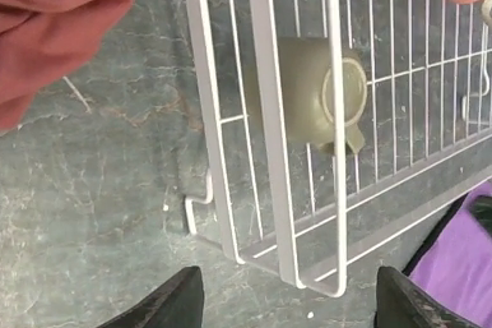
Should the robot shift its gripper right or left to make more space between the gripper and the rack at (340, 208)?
left

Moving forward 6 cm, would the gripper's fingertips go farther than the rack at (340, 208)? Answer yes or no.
No.

